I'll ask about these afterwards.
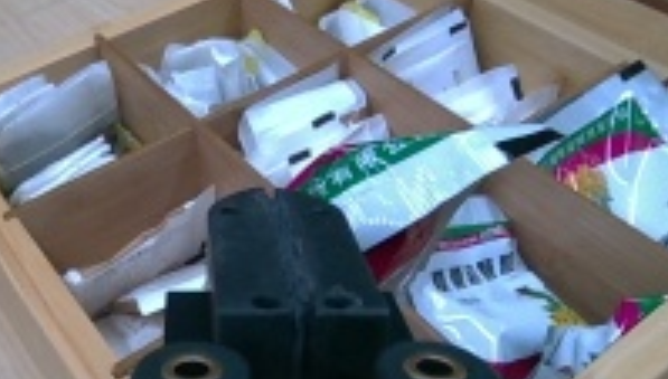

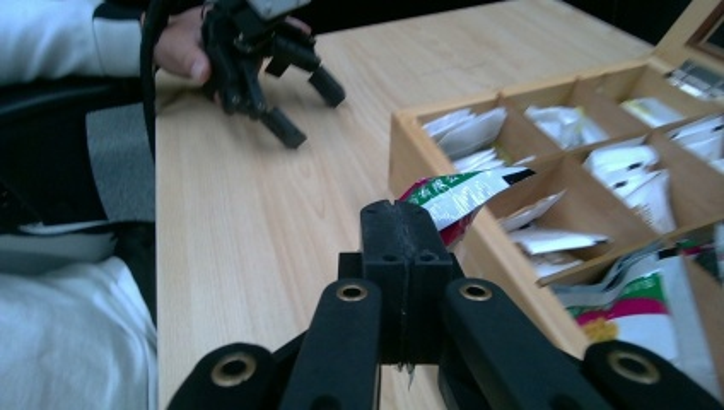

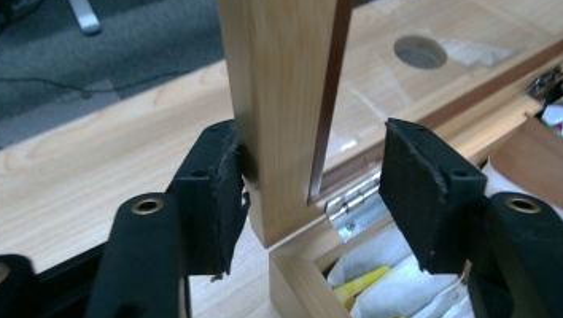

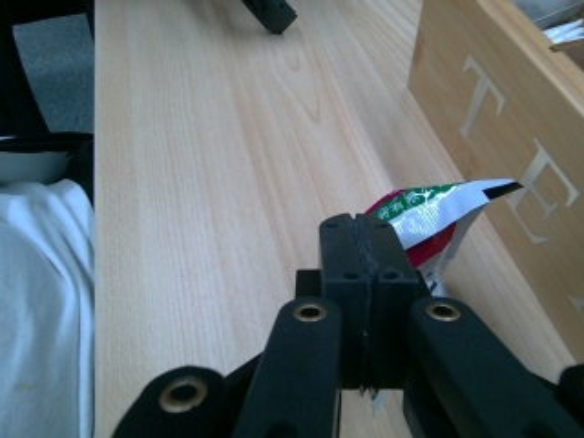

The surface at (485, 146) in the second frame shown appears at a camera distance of 274 mm.
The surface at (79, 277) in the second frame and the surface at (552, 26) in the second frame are 628 mm apart.
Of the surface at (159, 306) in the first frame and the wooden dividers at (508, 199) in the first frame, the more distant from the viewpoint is the wooden dividers at (508, 199) in the first frame.
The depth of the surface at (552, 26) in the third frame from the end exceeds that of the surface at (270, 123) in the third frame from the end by 191 mm.
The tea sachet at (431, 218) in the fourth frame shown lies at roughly 108 mm from the camera.
